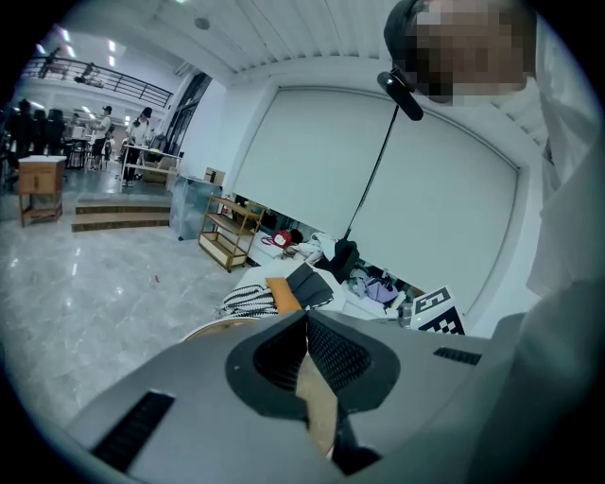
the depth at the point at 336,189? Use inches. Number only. 57.1
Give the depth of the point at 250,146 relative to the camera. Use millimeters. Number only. 1768
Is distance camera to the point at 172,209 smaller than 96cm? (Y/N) N
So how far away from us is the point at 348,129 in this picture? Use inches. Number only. 51.6
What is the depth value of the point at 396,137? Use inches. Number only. 44.8
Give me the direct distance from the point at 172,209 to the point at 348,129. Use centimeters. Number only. 243.6
